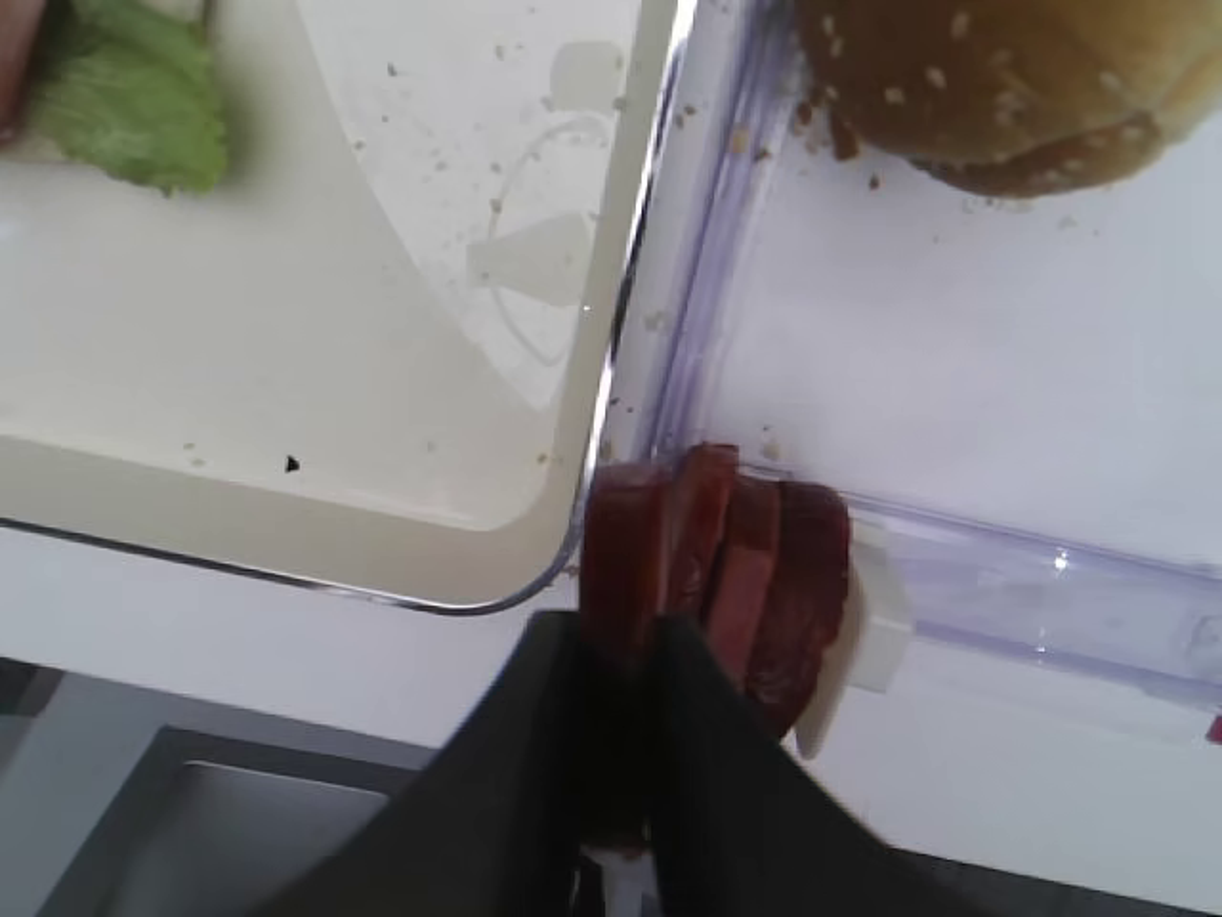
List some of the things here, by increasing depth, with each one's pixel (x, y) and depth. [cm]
green lettuce leaf: [125, 88]; 19.2 cm
clear plastic tray: [1026, 400]; 22.3 cm

